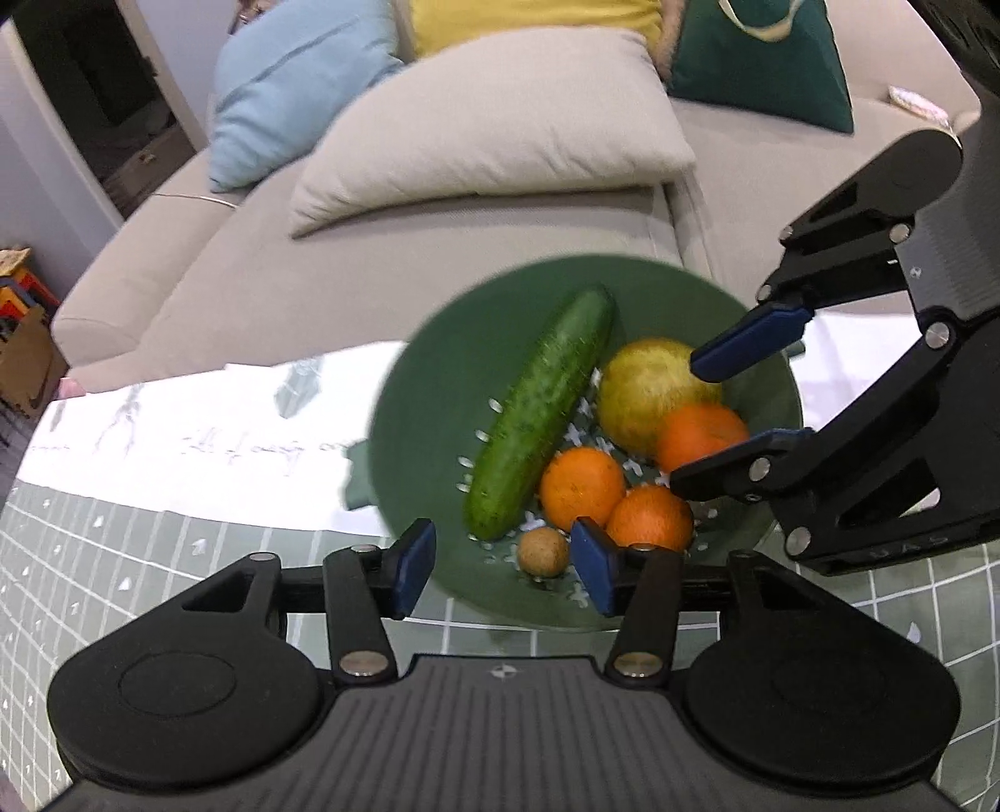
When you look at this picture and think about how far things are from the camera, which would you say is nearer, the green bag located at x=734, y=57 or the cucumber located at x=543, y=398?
The cucumber is closer to the camera.
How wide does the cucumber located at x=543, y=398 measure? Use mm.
Roughly 33 mm.
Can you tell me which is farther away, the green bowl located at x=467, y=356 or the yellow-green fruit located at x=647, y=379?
The farther one is the green bowl.
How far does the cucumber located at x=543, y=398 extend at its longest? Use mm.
150 mm, roughly.
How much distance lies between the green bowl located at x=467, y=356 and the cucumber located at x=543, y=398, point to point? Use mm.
55 mm or so.
